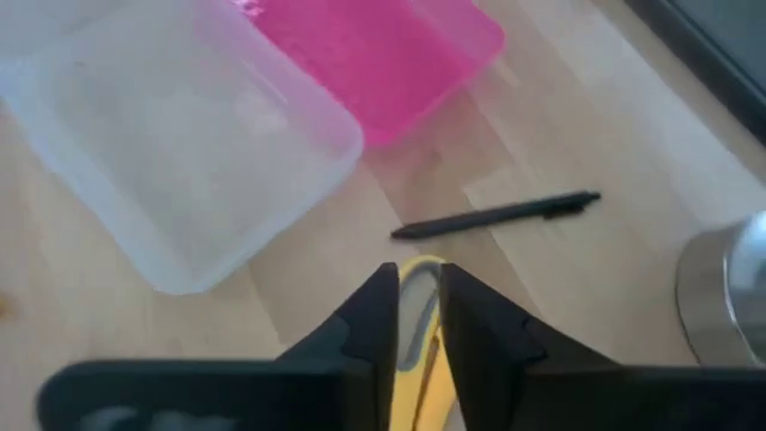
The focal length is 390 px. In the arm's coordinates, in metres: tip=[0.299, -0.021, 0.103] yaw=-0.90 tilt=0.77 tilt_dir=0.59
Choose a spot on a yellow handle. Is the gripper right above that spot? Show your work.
Yellow handle: pixel (418, 323)
Where the gripper would land: (384, 331)
Error right in the image ≈ 0.019 m
Error up in the image ≈ 0.004 m
Image right, in the arm's axes = (cos(yaw), sin(yaw)) = (cos(-0.90), sin(-0.90)) = (0.622, -0.783)
Image up, in the arm's axes = (-sin(yaw), cos(yaw)) = (0.783, 0.622)
Move = error right × image right + error up × image up = 0.019 × (0.622, -0.783) + 0.004 × (0.783, 0.622) = (0.015, -0.012) m
Target = tip + move = (0.299, -0.021) + (0.015, -0.012) = (0.314, -0.033) m
Length of the move = √(0.015² + (-0.012)²) = 0.019 m
Lined up (within 0.02 m)? 0.019 < 0.02, so yes
